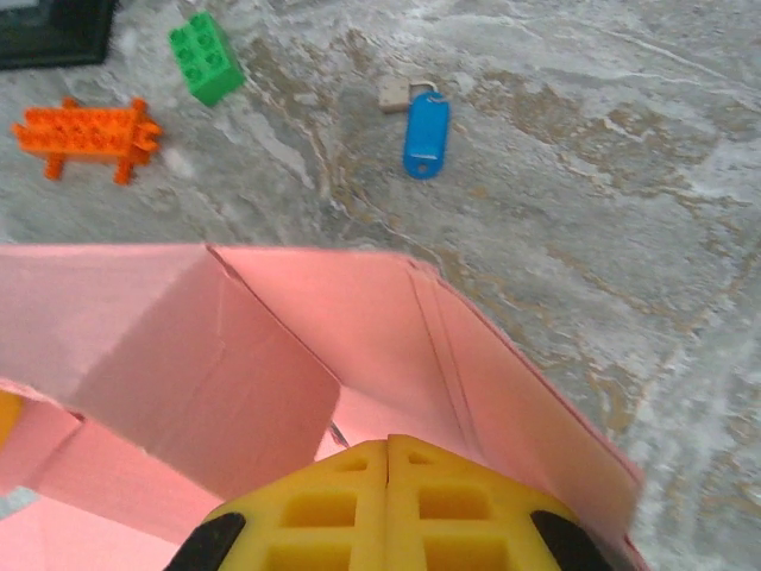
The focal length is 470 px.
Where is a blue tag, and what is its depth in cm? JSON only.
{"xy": [426, 121], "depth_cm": 25.5}
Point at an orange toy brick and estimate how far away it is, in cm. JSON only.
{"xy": [67, 133], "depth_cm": 31.1}
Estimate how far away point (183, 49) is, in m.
0.29
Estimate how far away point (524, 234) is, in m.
0.24
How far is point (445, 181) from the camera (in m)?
0.25
